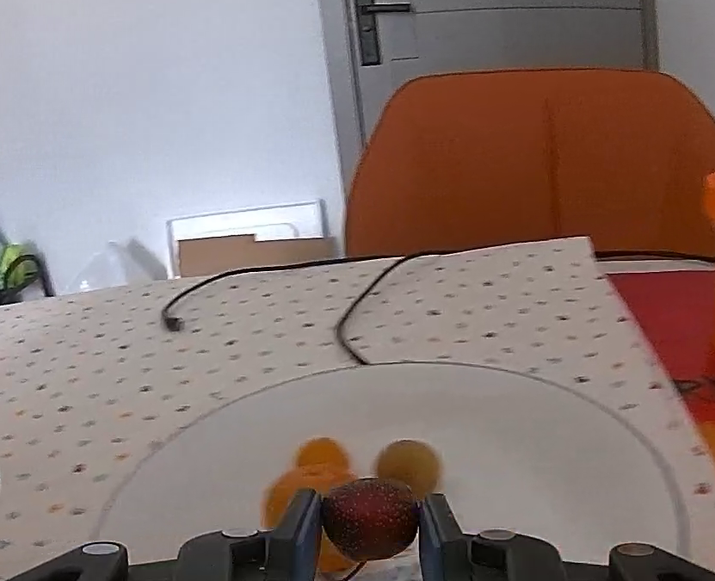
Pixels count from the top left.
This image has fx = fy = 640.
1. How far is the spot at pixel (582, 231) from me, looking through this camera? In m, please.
0.713 meters
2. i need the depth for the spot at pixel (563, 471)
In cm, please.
23.6 centimeters
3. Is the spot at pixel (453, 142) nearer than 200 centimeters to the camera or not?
Yep
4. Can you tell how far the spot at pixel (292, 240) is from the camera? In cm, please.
176.6 centimeters
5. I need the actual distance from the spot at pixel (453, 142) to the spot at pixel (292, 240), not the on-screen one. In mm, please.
1091 millimeters
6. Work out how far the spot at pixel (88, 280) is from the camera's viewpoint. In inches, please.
66.1 inches
